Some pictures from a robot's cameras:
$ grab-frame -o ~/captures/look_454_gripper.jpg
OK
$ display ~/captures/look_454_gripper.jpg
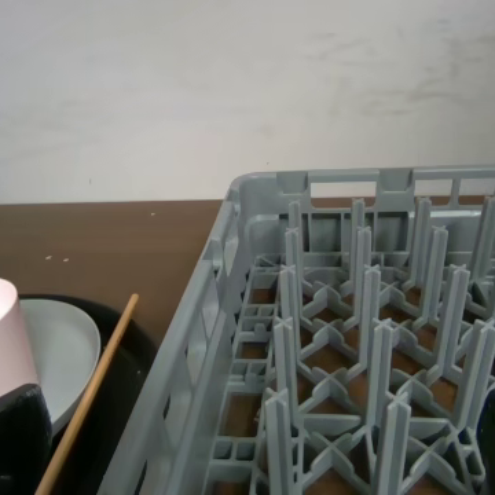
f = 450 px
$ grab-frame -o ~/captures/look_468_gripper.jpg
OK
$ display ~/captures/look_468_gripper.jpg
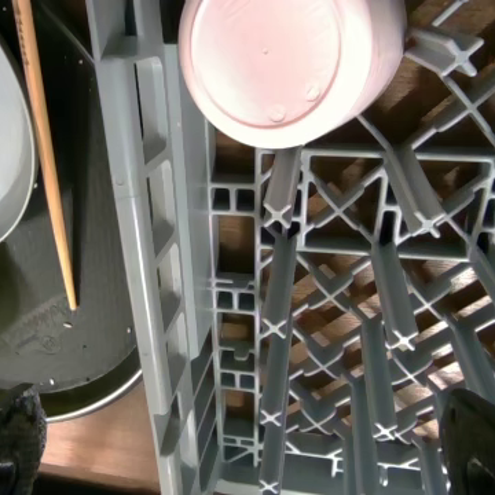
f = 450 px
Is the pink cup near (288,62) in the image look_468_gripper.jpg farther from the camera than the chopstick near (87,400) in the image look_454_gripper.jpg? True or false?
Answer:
False
